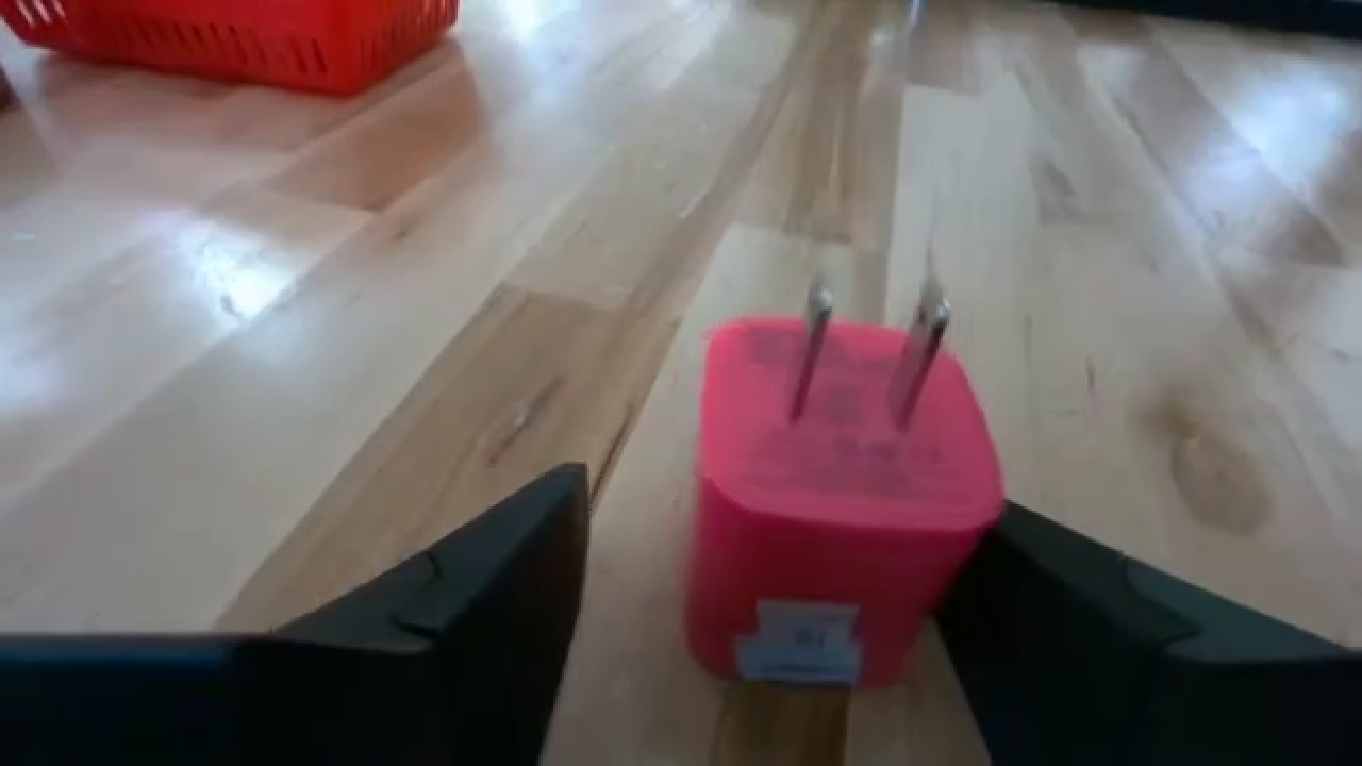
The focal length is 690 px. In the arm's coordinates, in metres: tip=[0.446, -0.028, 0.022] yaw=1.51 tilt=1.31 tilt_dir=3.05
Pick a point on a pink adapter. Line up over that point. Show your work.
Pink adapter: at (848, 479)
Spot straight below the gripper: (749, 508)
Gap right in the picture: about 0.003 m
Gap up in the picture: about -0.024 m, ignoring height (the point only appears above the landing spot because of the viewpoint)
Picture right, in the arm's axes = (cos(yaw), sin(yaw)) = (cos(1.51), sin(1.51)) = (0.061, 0.998)
Picture up, in the arm's axes = (-sin(yaw), cos(yaw)) = (-0.998, 0.061)
Move = gap right * picture right + gap up * picture up = 0.003 * (0.061, 0.998) + (-0.024) * (-0.998, 0.061) = (0.024, 0.002) m
Target = tip + move = (0.446, -0.028) + (0.024, 0.002) = (0.470, -0.026) m
Distance to move = sqrt(0.024^2 + 0.002^2) = 0.024 m
Lined up before the move (within 0.02 m)? 0.024 >= 0.02, so no
